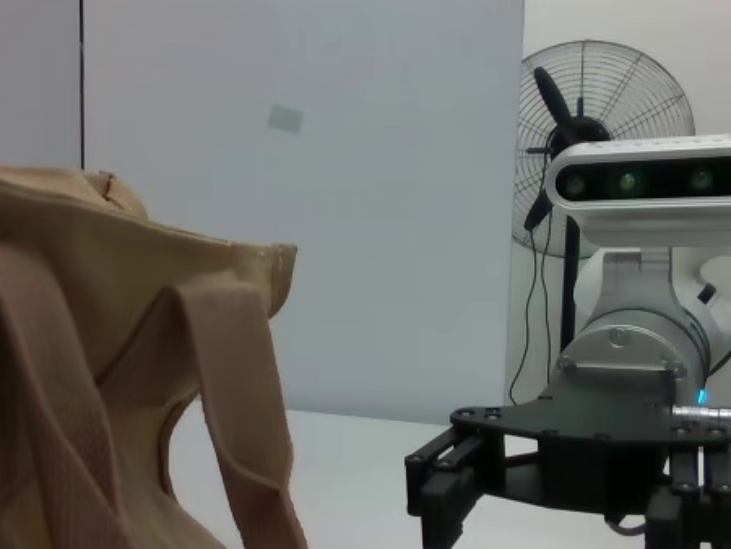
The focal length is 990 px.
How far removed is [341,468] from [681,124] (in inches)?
73.90

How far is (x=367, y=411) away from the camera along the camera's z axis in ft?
3.059

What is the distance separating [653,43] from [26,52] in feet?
5.915

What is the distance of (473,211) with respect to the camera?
0.887 m

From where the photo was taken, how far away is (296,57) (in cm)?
89.3

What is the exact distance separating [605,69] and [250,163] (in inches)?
67.12

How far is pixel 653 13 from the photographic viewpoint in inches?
91.05

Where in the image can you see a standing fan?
(603, 112)

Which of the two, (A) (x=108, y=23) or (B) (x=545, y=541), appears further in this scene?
(A) (x=108, y=23)

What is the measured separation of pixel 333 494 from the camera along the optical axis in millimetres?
706

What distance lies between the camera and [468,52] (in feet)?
2.839

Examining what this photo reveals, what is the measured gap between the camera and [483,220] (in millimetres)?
886

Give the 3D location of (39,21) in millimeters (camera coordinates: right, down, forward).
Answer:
(-279, -217, 839)

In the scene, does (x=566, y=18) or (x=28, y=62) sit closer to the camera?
(x=28, y=62)

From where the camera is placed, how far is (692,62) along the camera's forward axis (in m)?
2.315

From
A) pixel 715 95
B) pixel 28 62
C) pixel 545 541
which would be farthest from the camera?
pixel 715 95

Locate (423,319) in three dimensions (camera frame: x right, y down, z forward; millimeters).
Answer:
(53, 41, 910)

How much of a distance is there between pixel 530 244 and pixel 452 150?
5.735 feet
